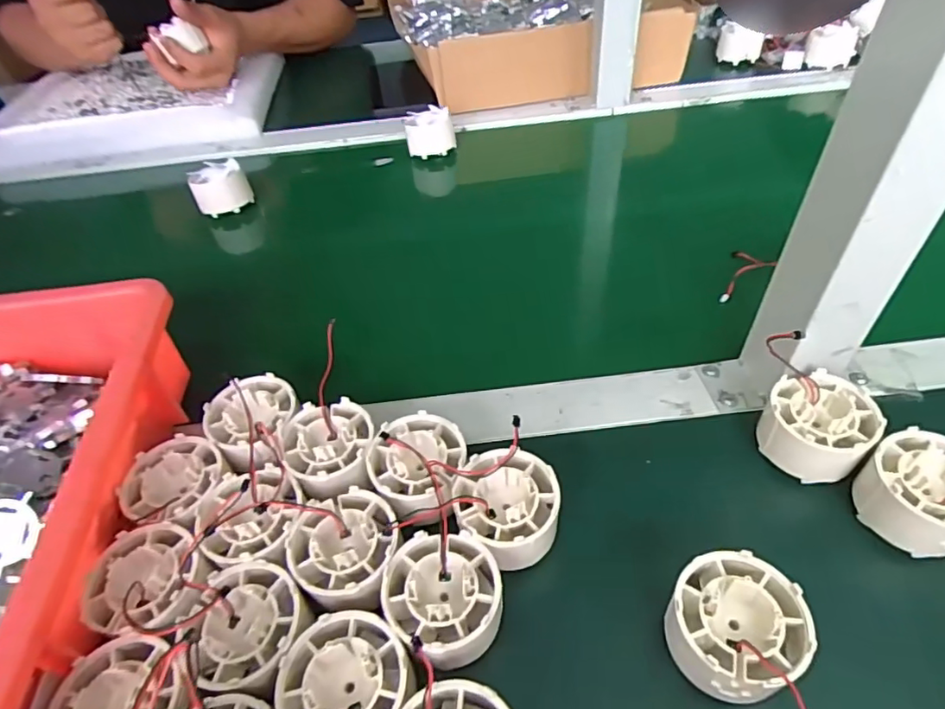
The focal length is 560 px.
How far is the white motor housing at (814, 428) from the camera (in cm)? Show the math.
Opposite edges: (770, 390), (869, 451)
Physical size ~ 6.3 cm
Size in the image = sqrt((869 - 770)**2 + (451 - 390)**2) = 116 px
Distance from the camera = focal length * physical size / size in the image = 560 * 6.3 / 116 = 30.4 cm
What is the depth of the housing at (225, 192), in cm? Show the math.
Opposite edges: (208, 162), (232, 213)
Physical size ~ 5.5 cm
Size in the image = sqrt((232 - 208)**2 + (213 - 162)**2) = 56 px
Distance from the camera = focal length * physical size / size in the image = 560 * 5.5 / 56 = 55.0 cm
